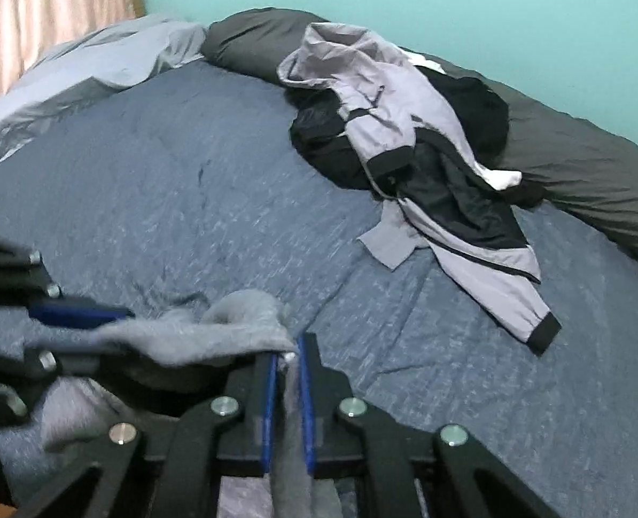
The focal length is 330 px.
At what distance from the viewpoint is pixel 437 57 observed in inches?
31.67

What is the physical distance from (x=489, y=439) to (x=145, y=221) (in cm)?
60.8

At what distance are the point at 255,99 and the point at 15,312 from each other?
2.449 feet

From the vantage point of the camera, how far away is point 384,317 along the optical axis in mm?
422

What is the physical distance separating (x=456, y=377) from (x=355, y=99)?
19.64 inches

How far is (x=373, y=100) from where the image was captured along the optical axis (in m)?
0.570

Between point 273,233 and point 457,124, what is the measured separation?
1.383 ft

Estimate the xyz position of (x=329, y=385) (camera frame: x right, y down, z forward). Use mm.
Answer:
(4, 40, 100)

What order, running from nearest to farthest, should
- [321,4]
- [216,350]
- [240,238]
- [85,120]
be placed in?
[216,350] < [240,238] < [85,120] < [321,4]

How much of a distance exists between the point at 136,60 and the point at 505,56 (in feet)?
3.845

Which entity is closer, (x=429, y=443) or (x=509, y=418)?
(x=429, y=443)

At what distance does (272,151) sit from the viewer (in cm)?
65.1

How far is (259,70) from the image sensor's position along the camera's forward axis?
2.746 ft

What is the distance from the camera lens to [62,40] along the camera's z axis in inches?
36.52

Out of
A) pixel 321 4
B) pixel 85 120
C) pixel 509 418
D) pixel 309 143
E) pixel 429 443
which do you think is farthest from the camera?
pixel 321 4

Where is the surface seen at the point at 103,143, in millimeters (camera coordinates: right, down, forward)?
(-510, -283, 633)

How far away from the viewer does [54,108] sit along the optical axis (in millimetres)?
662

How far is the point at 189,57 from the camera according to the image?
3.212 feet

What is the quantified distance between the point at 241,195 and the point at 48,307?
1.437ft

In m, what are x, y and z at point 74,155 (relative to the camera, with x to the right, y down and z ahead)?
(-0.572, -0.251, 0.597)

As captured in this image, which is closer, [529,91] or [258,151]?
[258,151]

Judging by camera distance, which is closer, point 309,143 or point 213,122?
point 309,143

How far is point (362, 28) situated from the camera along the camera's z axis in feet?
2.053
